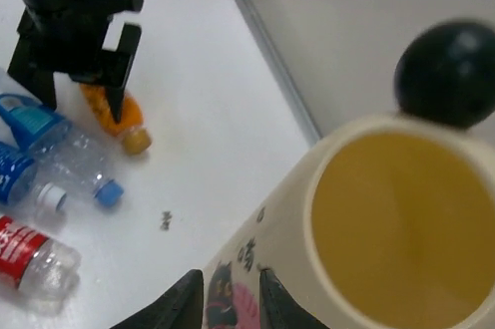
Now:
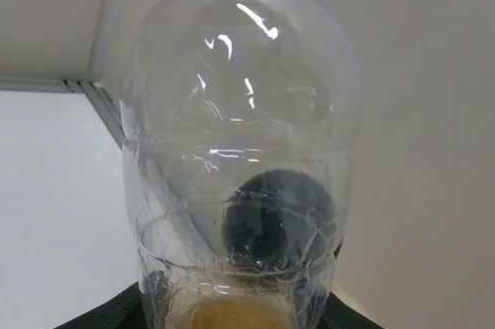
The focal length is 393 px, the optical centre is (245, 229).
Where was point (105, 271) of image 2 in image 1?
[236, 144]
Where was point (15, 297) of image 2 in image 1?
[167, 149]
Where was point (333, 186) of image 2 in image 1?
hidden
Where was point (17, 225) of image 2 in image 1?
[169, 92]
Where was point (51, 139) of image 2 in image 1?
[196, 21]
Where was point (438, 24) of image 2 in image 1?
out of view
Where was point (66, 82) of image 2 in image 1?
out of view
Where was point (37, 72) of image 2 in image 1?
out of view
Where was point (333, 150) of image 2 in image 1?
hidden
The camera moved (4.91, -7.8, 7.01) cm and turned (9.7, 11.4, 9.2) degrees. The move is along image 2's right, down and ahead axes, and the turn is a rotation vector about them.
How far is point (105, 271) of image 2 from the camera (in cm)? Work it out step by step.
In image 1: (236, 144)
Lens distortion: small
Without the rotation = (236, 144) rotated by (-9.7, -11.4, -9.2) degrees = (149, 219)
Shift in y = 219 - 271 = -52 px
Pixels from centre = 219 - 229 = -10 px
Depth = (focal length × move down - pixels from centre × move ahead) / shift = (393 × (-7.8) - (-10) × 7.01) / (-52) = (-3065.4 - (-70.1)) / (-52) = -2995.3 / (-52) = 57.6 cm
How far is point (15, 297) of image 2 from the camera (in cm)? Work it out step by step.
In image 1: (167, 149)
Lens distortion: small
Without the rotation = (167, 149) rotated by (-9.7, -11.4, -9.2) degrees = (76, 234)
Shift in y = 234 - 297 = -63 px
Pixels from centre = 234 - 229 = 5 px
Depth = (focal length × move down - pixels from centre × move ahead) / shift = (393 × (-7.8) - 5 × 7.01) / (-63) = (-3065.4 - 35.05) / (-63) = -3100.45 / (-63) = 49.2 cm
